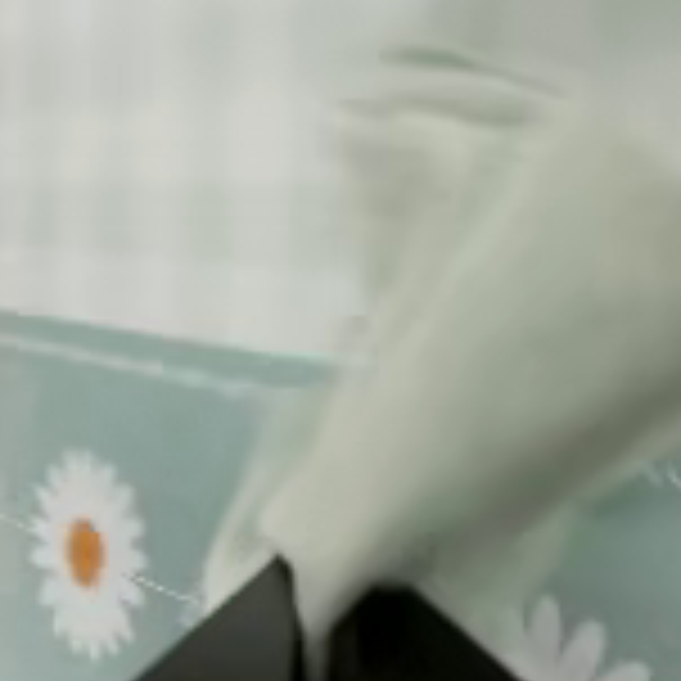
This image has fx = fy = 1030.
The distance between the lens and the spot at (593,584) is 35 centimetres.
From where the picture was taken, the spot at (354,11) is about 40 centimetres away.
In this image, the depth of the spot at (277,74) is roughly 43 centimetres.
